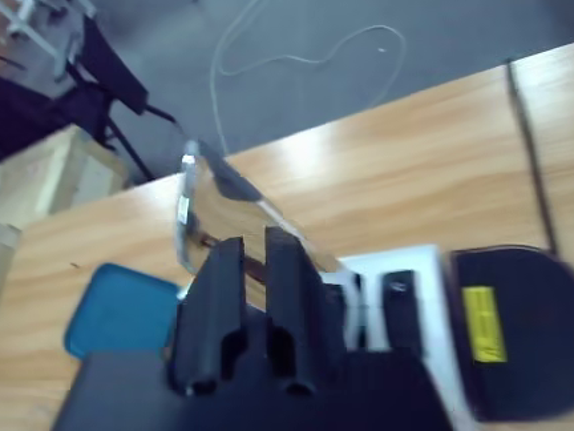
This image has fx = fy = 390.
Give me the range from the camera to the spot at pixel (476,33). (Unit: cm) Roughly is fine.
Depth: 160 cm.
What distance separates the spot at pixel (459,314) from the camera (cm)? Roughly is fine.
Looks like 25 cm.
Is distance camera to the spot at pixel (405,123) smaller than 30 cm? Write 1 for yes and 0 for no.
0
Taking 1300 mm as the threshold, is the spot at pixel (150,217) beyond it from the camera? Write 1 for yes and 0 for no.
0
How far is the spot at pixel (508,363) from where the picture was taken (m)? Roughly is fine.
Roughly 0.23 m.
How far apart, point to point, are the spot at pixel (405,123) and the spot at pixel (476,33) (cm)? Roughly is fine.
Somewhere around 129 cm.
